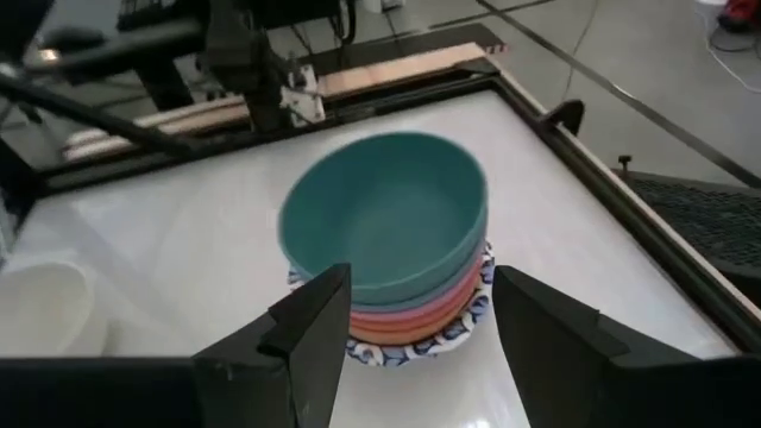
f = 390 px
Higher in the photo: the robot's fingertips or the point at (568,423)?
the robot's fingertips
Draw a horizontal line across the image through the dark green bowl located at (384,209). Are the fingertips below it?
yes
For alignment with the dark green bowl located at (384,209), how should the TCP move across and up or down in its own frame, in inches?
0.4 in to the left; 2.3 in down
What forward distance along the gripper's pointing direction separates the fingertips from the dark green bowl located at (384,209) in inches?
9.0 in
